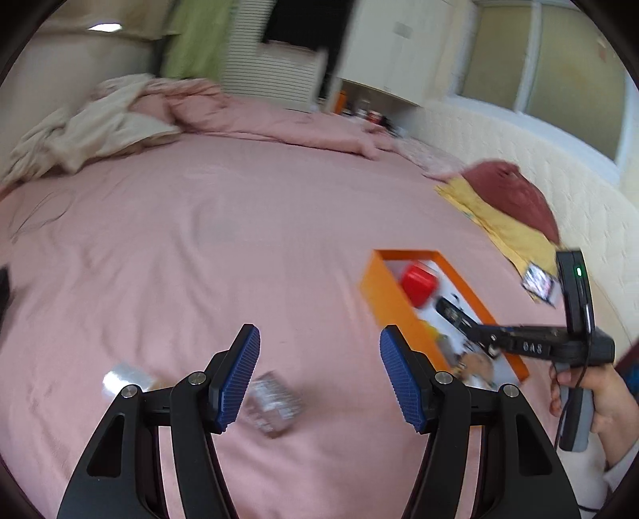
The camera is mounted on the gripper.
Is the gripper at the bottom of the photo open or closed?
It is open.
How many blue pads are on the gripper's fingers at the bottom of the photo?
There are two blue pads, one on each finger.
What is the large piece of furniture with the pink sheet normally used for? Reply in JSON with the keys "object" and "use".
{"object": "bed", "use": "sleeping and resting"}
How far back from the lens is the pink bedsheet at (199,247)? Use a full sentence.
Seen from the camera, the pink bedsheet at (199,247) lies at a depth of 0.33 m.
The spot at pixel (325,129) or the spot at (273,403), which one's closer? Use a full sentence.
Between the spot at (273,403) and the spot at pixel (325,129), the one that comes first in depth is the spot at (273,403).
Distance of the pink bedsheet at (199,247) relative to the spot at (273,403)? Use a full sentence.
Measured in 3D, the distance from the spot at (273,403) to the pink bedsheet at (199,247) is 0.26 m.
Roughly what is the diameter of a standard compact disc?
A standard compact disc is about 12 centimetres across.
